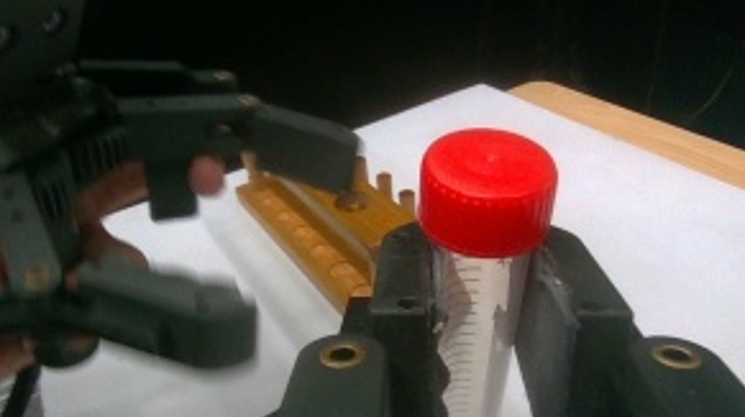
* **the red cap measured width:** 1.7 cm.
